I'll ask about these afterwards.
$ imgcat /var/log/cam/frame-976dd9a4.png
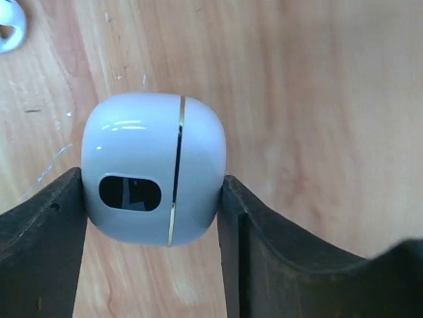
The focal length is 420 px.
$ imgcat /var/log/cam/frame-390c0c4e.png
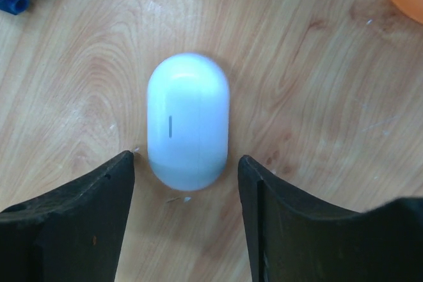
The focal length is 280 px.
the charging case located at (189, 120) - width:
4.0 centimetres
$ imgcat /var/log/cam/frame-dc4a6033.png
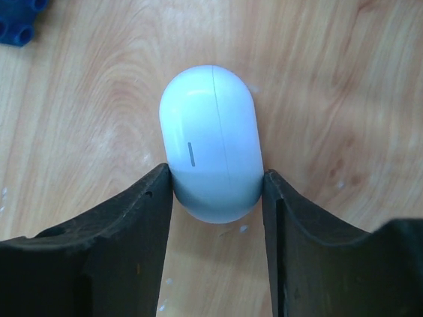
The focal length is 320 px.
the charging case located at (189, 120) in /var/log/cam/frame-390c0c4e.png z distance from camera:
12.9 centimetres
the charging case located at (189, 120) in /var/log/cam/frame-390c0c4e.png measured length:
6.8 centimetres
